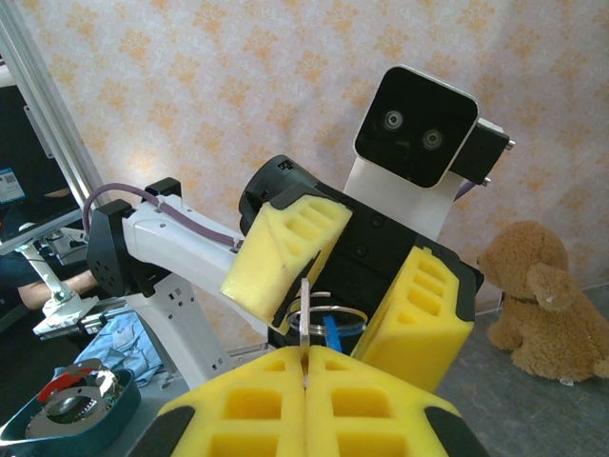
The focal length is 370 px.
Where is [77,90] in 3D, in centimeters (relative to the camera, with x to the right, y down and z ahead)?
(-42.3, -24.6, 67.5)

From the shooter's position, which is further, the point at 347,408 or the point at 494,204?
the point at 494,204

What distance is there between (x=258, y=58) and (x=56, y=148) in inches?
16.33

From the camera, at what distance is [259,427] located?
6.0 centimetres

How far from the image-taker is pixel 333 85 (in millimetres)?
658

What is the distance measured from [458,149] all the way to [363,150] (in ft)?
0.14

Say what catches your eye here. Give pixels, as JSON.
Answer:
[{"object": "small blue tag", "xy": [330, 333]}]

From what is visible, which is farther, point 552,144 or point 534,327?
point 552,144

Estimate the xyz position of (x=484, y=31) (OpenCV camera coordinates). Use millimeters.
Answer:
(299, -327, 623)

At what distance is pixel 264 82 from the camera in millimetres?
659

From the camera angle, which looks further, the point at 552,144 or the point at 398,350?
the point at 552,144

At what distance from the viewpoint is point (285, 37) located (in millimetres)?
635

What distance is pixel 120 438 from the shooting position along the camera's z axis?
68.9cm

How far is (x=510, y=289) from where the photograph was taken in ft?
1.80

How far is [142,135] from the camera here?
697 mm

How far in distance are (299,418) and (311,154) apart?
0.66 meters

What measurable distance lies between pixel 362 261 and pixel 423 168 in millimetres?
50

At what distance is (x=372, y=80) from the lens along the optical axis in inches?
25.75
